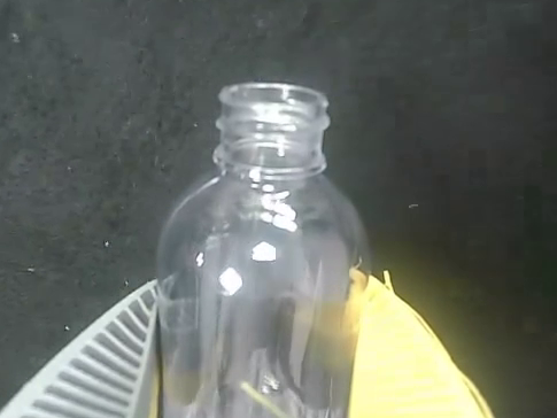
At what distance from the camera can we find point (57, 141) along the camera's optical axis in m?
0.18

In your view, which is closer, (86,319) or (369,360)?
(369,360)

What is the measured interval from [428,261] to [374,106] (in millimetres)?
57

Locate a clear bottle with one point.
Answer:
[267, 200]

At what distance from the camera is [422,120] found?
6.74 inches

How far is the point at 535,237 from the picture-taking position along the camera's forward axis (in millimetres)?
181

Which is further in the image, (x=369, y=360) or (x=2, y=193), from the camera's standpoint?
(x=2, y=193)

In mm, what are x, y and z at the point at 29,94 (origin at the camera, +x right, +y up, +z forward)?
(-84, 38, 173)

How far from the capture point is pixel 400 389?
0.09 meters

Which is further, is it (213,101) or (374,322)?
(213,101)

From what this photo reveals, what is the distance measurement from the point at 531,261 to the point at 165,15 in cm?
14.6

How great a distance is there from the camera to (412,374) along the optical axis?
96mm

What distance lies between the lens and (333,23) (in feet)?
0.54

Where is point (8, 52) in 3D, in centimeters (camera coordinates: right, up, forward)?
(-8.8, 5.1, 16.9)

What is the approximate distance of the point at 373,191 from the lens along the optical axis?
17.9 centimetres

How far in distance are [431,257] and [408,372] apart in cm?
9.3

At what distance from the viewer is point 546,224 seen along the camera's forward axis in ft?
0.59

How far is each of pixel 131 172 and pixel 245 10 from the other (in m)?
0.07
